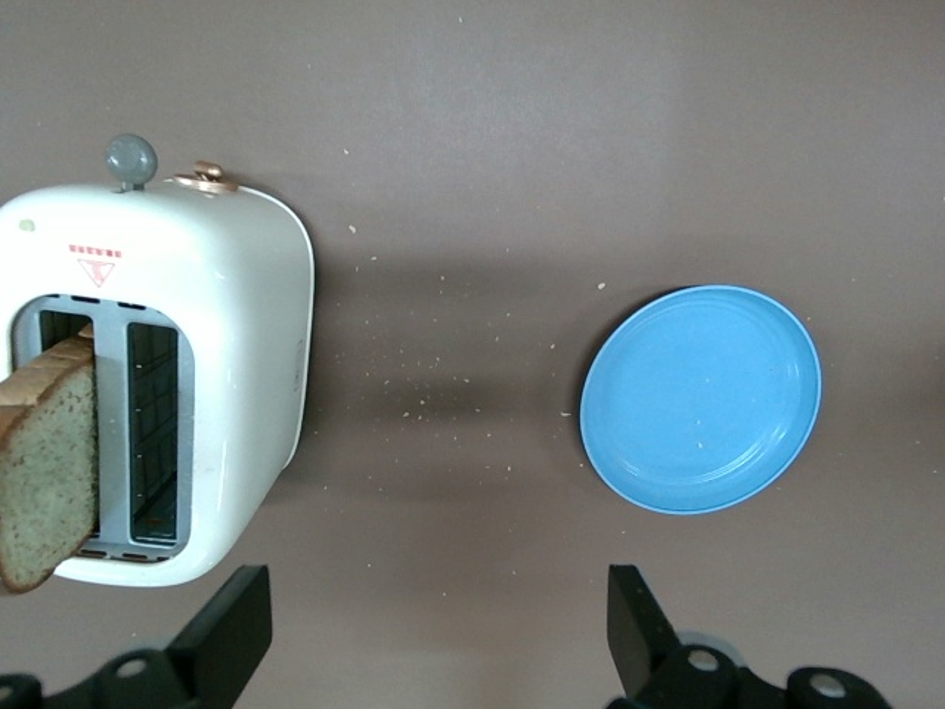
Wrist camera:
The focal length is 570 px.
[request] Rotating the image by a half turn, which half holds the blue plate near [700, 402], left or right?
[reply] left
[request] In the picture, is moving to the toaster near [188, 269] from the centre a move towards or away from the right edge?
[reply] away from
